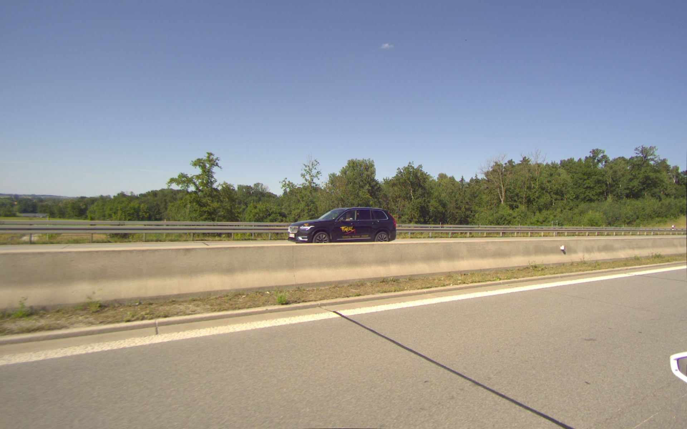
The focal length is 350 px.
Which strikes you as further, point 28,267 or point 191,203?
point 191,203

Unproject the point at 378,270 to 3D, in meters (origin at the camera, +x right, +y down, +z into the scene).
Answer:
(0.74, 1.15, 8.01)

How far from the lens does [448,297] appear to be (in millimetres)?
6579

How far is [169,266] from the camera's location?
592 cm

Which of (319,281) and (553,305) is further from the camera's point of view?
(319,281)

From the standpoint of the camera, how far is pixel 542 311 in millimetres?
5725

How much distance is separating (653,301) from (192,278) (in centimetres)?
850

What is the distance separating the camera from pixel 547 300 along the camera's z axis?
21.4 ft

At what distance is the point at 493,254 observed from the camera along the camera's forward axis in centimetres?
1025

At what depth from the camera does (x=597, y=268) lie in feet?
36.8

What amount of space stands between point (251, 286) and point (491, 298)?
4.49 m

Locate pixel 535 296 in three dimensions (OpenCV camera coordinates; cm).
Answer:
(370, 149, 689)

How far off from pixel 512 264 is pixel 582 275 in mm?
1735

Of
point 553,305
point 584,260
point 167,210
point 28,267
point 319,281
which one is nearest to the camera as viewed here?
point 28,267

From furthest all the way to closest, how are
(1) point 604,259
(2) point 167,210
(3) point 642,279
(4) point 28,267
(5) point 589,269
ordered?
1. (2) point 167,210
2. (1) point 604,259
3. (5) point 589,269
4. (3) point 642,279
5. (4) point 28,267

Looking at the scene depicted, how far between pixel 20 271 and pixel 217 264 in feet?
8.67

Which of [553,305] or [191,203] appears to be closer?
[553,305]

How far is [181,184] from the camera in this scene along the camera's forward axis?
6023 centimetres

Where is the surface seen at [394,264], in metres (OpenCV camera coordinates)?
(1.14, 1.07, 8.32)

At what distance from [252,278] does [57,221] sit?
13154 millimetres

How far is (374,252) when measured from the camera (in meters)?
8.08

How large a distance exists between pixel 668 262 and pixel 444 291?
11.1 m

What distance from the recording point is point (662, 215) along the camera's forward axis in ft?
261
